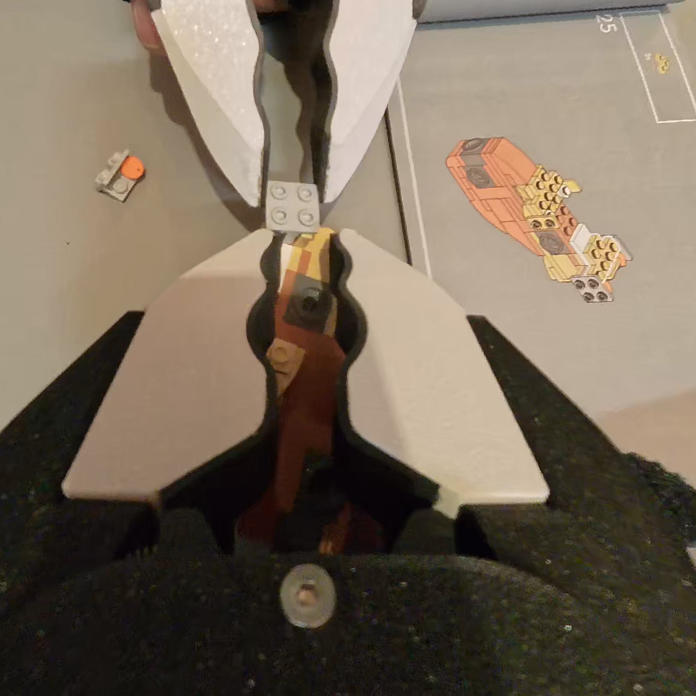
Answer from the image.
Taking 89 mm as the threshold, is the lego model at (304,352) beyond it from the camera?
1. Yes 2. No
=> 1.
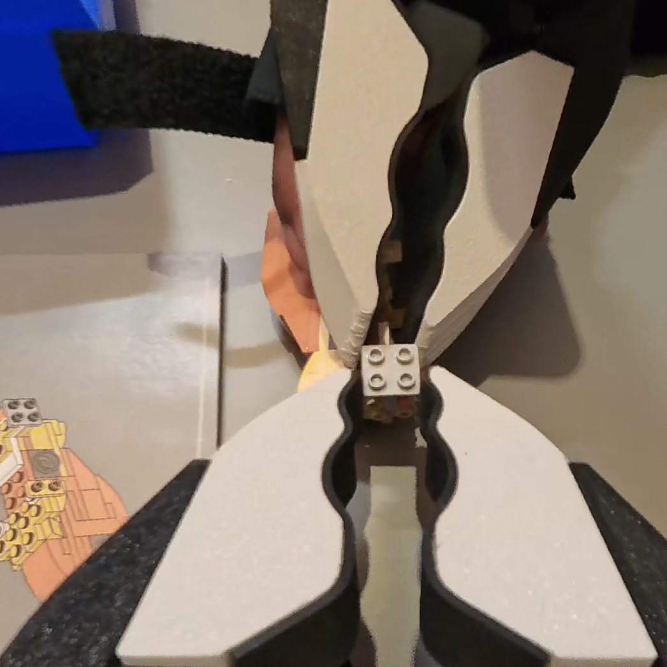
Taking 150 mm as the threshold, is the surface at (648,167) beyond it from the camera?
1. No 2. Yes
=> 2.
